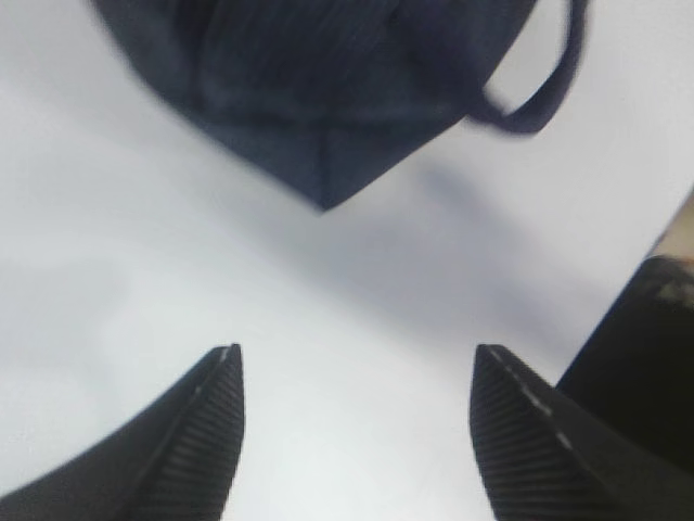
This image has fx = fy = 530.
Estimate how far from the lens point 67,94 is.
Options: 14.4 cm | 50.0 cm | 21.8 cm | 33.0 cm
33.0 cm
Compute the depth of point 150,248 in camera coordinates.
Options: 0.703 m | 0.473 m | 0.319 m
0.319 m
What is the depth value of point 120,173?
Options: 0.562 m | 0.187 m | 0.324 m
0.324 m
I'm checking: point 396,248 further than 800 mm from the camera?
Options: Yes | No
No
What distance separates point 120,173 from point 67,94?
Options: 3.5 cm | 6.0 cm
6.0 cm
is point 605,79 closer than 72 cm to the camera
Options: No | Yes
Yes
